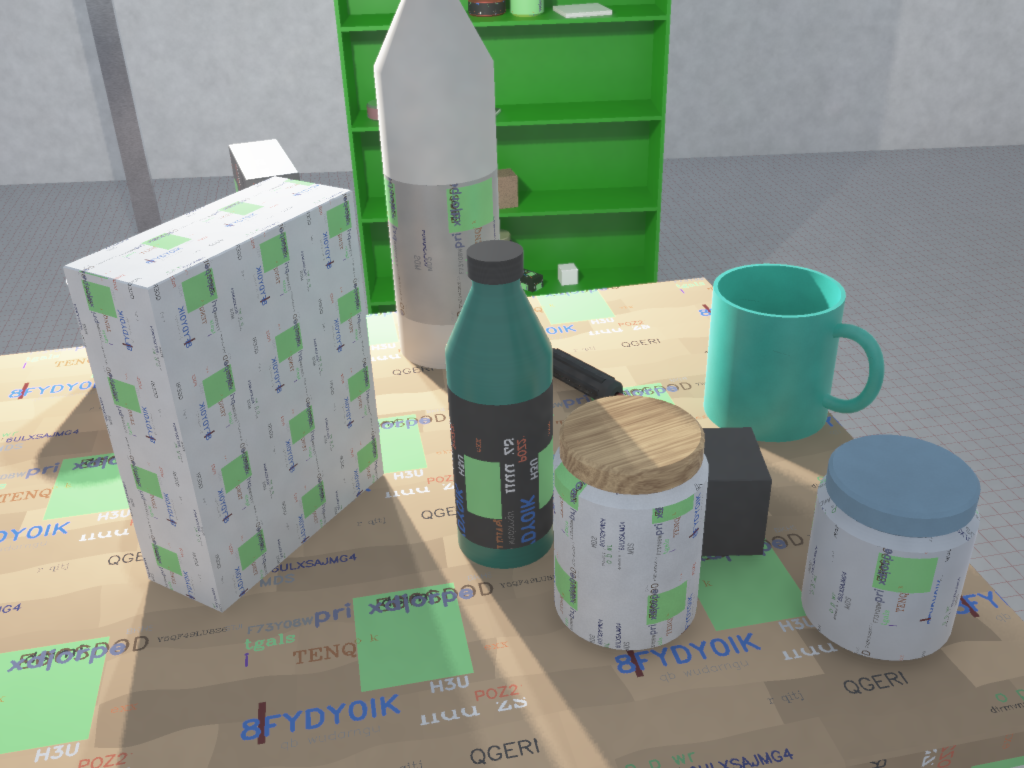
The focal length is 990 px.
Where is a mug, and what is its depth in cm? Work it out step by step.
Location: (780, 352)
Edges: (708, 347), (883, 361)
Span in the image = √((883 - 708)² + (361 - 347)²) = 176 px
Actual span ≈ 11.7 cm
Distance from the camera = focal length × actual span / span in the image = 990 × 11.7 / 176 = 65.8 cm
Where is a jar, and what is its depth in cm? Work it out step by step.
Location: (890, 546)
Edges: (868, 656), (912, 438)
Span in the image = √((912 - 868)² + (656 - 438)²) = 222 px
Actual span ≈ 11.5 cm
Distance from the camera = focal length × actual span / span in the image = 990 × 11.5 / 222 = 51.3 cm
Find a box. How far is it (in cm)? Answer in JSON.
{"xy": [234, 380], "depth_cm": 52.7}
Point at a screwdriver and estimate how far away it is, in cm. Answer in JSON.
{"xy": [584, 376], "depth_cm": 75.3}
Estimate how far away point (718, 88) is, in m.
4.030
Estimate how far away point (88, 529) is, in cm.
63.4
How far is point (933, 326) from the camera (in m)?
2.772
